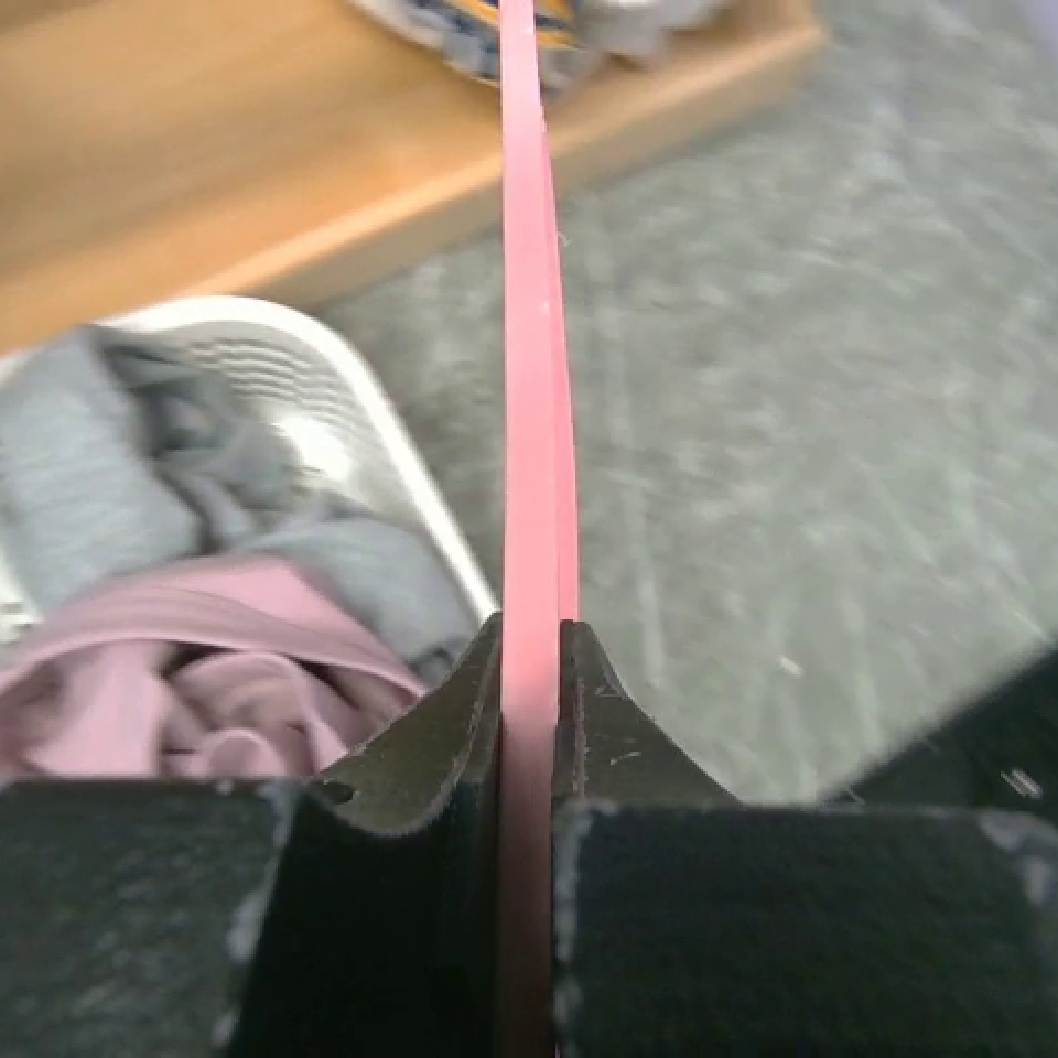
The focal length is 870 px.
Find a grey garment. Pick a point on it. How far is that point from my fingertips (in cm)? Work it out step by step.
Where the fingertips would meet: pixel (546, 637), depth ~ 14.9 cm
Grey garment: pixel (135, 461), depth ~ 33.8 cm
Ahead = object depth - fingertip depth = 33.8 - 14.9 = 18.9 cm
Right of the fingertips ~ -17.0 cm
Down from the fingertips ~ -4.6 cm
Distance = sqrt(ahead**2 + right**2 + down**2) = sqrt(18.9**2 + (-17.0)**2 + (-4.6)**2) = 25.8 cm
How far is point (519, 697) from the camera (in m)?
0.10
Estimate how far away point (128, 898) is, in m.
0.03
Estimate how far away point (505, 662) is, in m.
0.11
